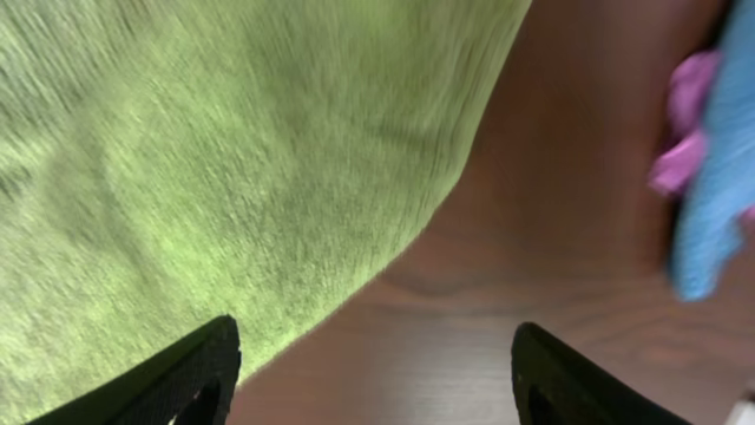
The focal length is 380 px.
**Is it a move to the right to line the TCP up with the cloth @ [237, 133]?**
no

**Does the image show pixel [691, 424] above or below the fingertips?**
In the image, pixel [691, 424] is below the fingertips.

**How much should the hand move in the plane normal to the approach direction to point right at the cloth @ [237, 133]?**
It's 56mm to the left and 35mm up.

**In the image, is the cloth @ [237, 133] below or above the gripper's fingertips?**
The cloth @ [237, 133] appears above the gripper's fingertips in the image.

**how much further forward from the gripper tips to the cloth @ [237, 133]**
Close to 84mm.

